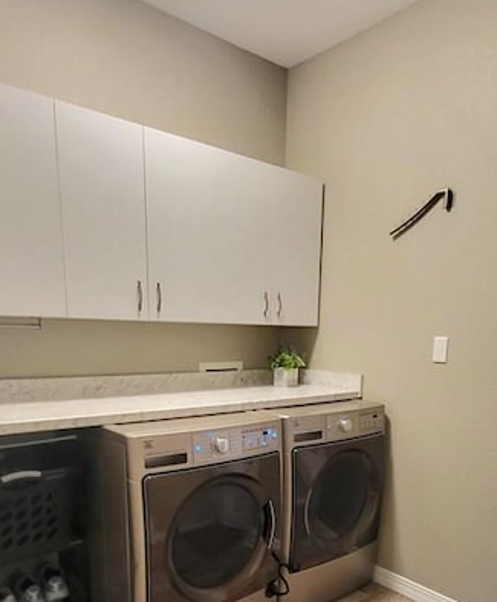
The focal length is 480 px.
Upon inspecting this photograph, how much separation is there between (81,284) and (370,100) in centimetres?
161

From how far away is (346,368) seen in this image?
249 centimetres

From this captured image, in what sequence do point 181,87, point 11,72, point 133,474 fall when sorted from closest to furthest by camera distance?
point 133,474, point 11,72, point 181,87

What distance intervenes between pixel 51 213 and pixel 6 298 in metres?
0.36

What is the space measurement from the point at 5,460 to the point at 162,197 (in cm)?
122

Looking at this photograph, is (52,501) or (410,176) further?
(410,176)

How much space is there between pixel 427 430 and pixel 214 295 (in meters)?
1.18

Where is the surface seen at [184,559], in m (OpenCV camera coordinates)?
(-0.23, 0.94, 1.61)

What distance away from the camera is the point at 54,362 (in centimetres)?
217

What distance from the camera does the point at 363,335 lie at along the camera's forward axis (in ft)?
7.92

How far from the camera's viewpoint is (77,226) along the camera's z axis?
1997 millimetres

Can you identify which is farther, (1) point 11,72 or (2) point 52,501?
(1) point 11,72

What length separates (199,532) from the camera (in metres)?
1.65

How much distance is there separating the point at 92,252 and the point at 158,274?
28cm

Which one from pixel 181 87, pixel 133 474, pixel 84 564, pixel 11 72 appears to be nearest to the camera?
pixel 133 474

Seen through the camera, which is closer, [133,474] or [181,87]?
[133,474]

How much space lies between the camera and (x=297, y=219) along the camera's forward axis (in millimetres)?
2590

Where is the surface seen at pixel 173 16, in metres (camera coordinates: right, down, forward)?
(-0.33, -1.28, 2.55)

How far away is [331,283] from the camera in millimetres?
2617

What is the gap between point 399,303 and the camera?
7.37ft

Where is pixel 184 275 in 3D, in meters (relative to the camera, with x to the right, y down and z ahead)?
(-0.28, -0.09, 2.24)

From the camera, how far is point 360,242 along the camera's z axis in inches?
97.1

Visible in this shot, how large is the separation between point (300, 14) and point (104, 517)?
2.34 metres
